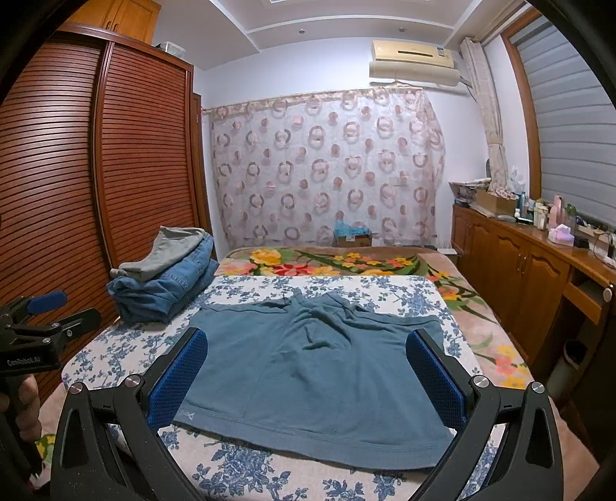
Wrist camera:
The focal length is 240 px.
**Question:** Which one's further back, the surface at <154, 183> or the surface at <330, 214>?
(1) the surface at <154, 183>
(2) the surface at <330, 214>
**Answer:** 2

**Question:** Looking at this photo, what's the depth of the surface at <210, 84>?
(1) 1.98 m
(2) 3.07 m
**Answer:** 1

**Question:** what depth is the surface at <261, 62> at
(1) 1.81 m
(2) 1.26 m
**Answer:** 1

